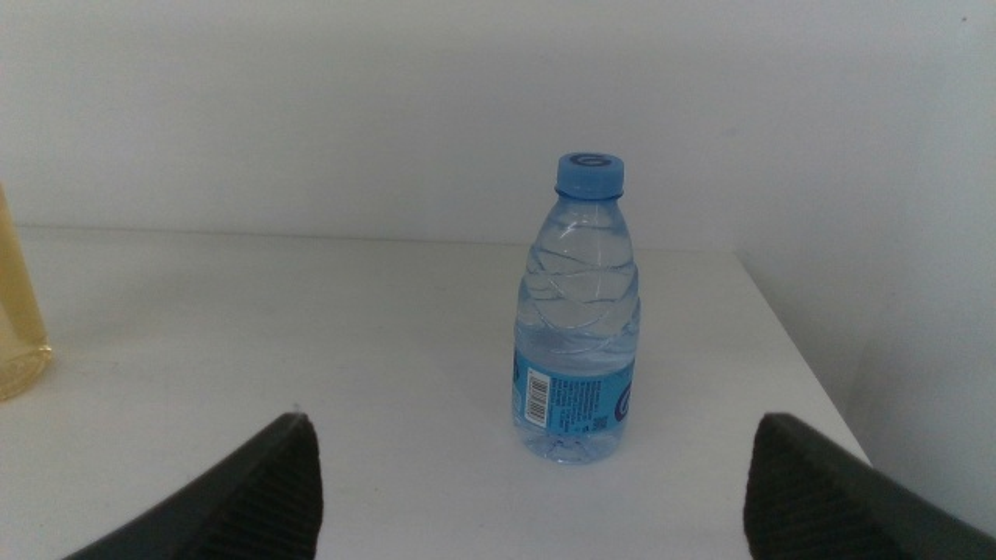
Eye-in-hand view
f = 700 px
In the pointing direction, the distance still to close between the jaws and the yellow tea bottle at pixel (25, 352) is 28.4 centimetres.
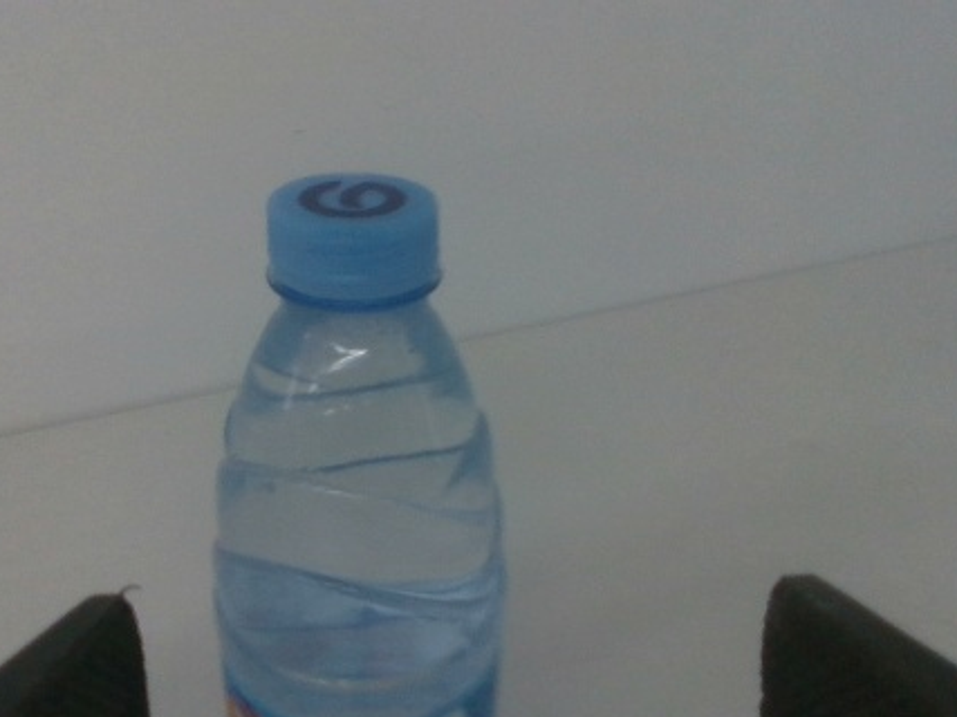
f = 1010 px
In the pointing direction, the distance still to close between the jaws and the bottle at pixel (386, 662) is 6.9 centimetres.
